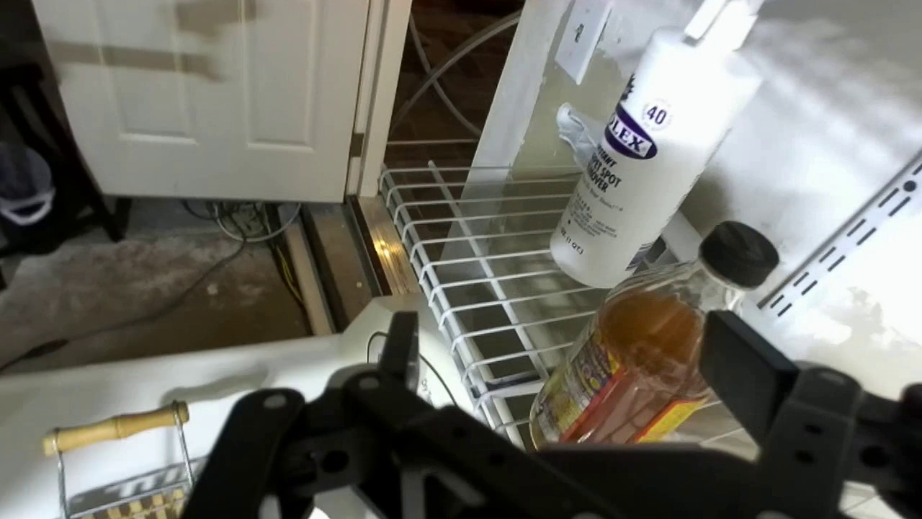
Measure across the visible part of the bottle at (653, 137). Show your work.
Physical size ≈ 7.6 cm
Edge pixels: (614, 111), (702, 170)
Size in pixels = sqrt((702 - 614)^2 + (170 - 111)^2) = 106 px
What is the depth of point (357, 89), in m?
1.627
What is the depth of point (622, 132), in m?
0.380
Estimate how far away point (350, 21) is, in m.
1.466
